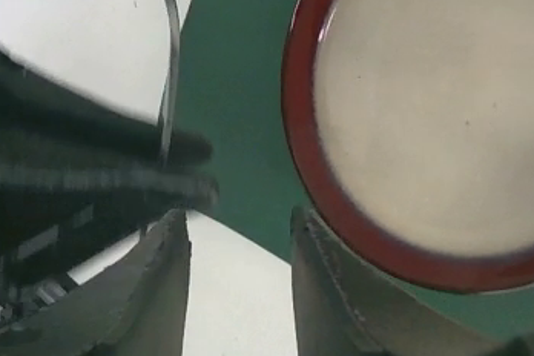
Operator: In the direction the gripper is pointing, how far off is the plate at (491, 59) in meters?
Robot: About 0.127 m
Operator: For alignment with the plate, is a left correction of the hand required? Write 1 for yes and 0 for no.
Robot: 0
